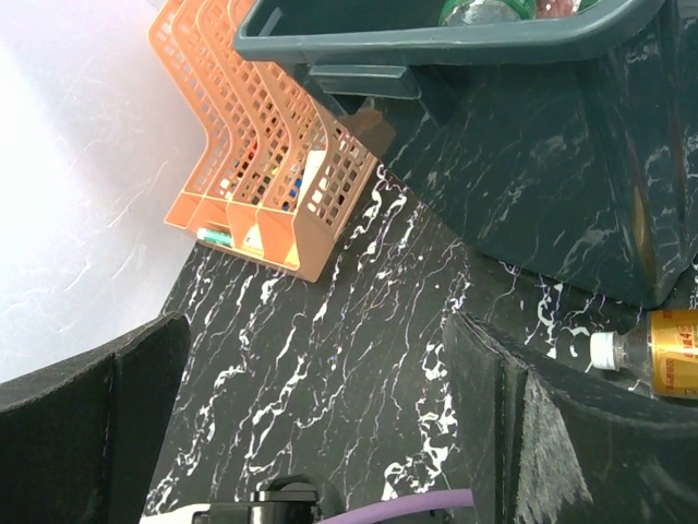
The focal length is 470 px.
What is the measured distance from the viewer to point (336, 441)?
539mm

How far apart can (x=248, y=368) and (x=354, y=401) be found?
0.197 meters

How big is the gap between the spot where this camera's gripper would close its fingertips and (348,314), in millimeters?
467

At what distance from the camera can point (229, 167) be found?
822mm

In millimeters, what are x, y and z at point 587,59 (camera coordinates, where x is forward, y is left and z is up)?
(164, -82, 70)

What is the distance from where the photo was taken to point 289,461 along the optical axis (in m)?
0.563

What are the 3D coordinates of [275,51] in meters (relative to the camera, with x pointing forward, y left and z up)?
(0.289, 0.045, 0.128)

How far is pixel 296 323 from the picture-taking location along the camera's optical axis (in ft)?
2.164

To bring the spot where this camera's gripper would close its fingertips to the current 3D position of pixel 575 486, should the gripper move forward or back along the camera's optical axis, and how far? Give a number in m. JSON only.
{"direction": "back", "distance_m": 0.079}

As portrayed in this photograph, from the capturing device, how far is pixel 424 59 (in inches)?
8.32

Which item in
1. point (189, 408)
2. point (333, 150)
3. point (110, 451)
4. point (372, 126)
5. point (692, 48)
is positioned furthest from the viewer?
point (189, 408)

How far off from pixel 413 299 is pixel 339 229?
17.7 cm

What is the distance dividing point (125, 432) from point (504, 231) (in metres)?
0.375

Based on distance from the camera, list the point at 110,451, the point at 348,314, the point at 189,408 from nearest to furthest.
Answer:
the point at 110,451
the point at 348,314
the point at 189,408

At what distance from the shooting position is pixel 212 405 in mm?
683

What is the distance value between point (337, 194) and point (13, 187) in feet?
1.650

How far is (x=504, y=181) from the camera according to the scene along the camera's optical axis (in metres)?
0.320

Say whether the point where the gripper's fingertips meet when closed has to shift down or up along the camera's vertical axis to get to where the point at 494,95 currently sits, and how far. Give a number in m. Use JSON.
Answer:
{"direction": "up", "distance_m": 0.099}

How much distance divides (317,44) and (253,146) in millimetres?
579

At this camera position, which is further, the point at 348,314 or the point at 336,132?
the point at 336,132

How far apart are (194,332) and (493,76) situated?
0.684 meters

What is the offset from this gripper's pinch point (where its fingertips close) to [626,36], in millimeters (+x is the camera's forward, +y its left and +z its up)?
(8, -102, 93)

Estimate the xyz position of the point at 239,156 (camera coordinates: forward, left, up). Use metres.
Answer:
(0.825, 0.192, 0.184)

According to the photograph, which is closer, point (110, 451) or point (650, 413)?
point (650, 413)

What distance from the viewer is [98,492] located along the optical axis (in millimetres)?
91

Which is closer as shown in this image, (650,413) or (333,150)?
(650,413)

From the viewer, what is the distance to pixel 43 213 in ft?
2.463
